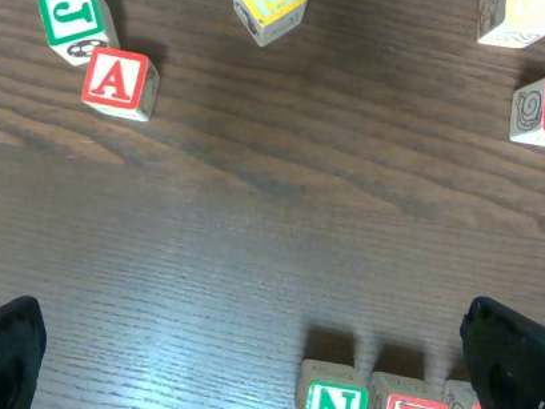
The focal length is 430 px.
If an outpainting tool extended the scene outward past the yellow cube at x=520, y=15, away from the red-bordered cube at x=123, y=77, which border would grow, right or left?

Right

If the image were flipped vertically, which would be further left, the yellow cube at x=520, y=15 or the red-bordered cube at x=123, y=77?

The red-bordered cube

